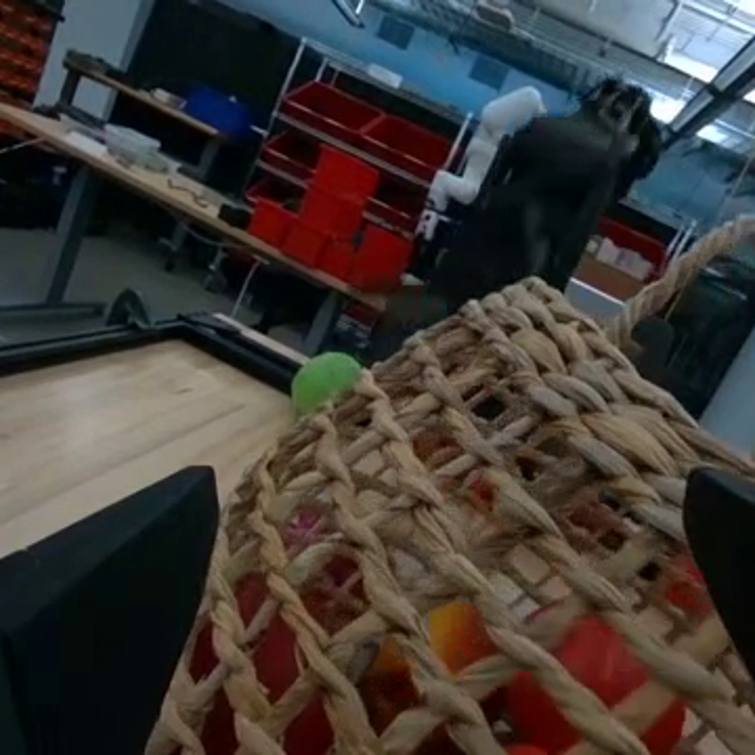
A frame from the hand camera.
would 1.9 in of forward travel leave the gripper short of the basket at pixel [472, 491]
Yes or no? Yes
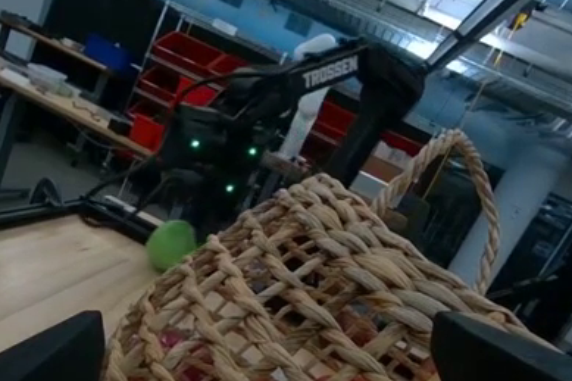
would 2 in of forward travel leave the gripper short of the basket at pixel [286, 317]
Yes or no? Yes
